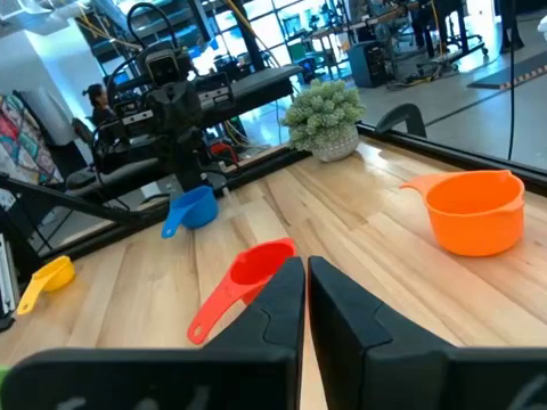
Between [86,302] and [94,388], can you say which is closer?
[94,388]

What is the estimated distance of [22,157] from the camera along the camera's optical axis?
455.3cm

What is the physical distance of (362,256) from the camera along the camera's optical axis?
411 millimetres

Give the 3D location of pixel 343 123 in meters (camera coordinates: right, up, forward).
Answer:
(0.123, 0.144, 0.651)

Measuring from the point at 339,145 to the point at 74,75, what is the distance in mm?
5268

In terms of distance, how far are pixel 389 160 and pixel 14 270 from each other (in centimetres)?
70.5

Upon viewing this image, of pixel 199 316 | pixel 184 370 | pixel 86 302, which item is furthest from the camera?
pixel 86 302

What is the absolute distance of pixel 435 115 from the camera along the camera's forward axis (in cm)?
328.3

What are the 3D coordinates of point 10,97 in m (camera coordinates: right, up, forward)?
(-3.424, 1.405, 4.761)

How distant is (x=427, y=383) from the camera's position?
0.041 metres

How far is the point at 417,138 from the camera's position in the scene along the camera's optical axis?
2.040 ft

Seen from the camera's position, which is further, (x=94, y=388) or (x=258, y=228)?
(x=258, y=228)

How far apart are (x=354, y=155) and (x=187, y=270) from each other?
36.6 cm

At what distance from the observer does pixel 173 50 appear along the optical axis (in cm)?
58.3

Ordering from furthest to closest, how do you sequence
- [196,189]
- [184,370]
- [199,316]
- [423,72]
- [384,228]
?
1. [423,72]
2. [196,189]
3. [384,228]
4. [199,316]
5. [184,370]

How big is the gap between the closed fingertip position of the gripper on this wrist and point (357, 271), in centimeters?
29.9

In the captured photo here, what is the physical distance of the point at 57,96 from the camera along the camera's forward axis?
15.951 ft

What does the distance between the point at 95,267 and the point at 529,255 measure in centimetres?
65.5

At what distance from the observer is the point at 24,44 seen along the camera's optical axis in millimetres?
4570

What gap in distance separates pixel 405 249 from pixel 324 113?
32.6cm

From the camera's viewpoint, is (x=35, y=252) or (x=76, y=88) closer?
(x=35, y=252)

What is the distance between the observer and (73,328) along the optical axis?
0.504 m

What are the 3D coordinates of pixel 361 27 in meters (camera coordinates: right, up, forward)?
(1.200, 2.408, 5.004)

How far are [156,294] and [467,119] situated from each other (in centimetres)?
314.4

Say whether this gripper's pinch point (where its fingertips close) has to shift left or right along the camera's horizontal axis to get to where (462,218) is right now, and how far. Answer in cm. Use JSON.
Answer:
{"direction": "right", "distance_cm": 15.8}

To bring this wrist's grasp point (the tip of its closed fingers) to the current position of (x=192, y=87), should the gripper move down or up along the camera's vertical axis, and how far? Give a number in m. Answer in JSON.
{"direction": "up", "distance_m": 0.201}

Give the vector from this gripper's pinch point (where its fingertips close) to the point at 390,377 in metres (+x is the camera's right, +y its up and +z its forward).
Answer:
(0.006, -0.005, -0.059)
